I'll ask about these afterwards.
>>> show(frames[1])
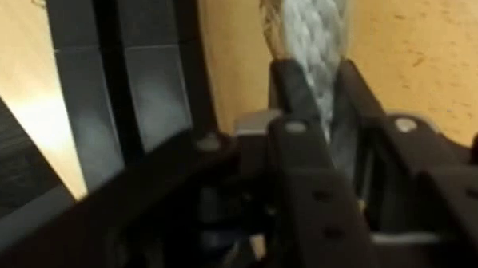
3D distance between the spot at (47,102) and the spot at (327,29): 25.2 centimeters
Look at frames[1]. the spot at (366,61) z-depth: 26.6 centimeters
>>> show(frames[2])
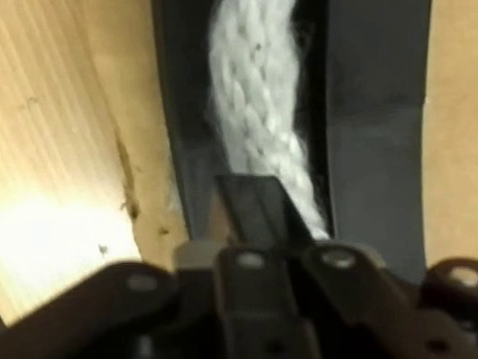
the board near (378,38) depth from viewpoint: 18.2 centimeters
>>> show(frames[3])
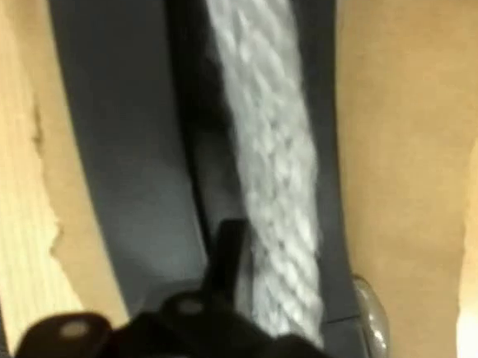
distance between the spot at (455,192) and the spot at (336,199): 4.8 centimeters
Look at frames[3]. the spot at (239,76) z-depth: 14.4 centimeters
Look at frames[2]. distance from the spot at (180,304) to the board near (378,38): 9.2 centimeters
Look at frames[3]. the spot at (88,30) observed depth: 14.3 centimeters
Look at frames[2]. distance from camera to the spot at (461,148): 23.0 centimeters
